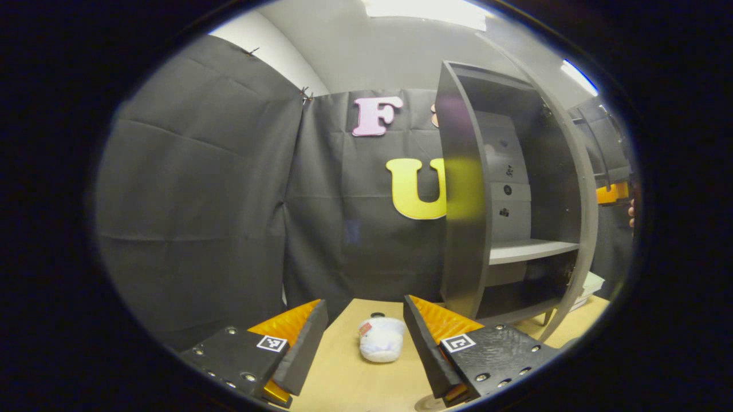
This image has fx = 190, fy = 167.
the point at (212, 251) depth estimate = 0.52 m
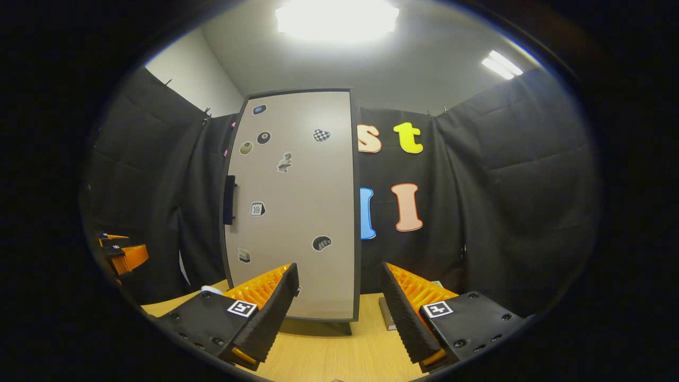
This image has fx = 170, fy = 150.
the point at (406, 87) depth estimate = 1.72 m
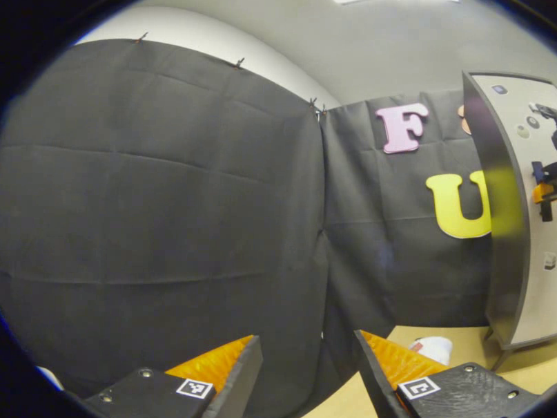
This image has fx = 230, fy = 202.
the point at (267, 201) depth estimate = 0.98 m
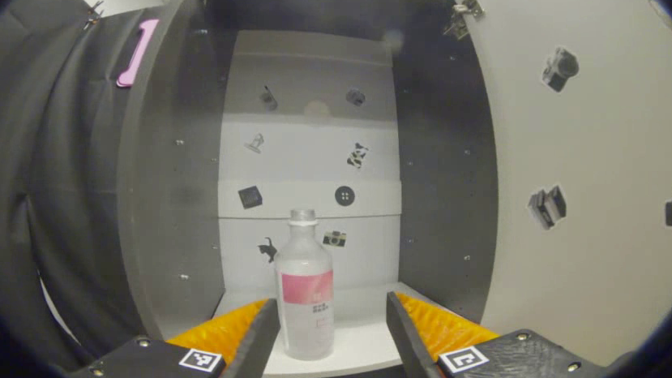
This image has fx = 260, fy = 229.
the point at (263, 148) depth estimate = 0.51 m
